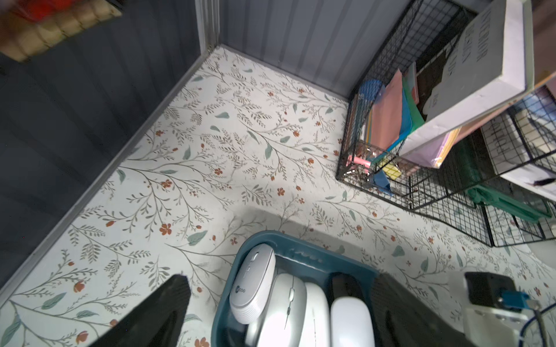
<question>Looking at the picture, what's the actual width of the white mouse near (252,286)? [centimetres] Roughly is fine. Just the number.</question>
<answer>4</answer>
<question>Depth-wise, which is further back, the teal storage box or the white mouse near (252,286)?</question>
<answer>teal storage box</answer>
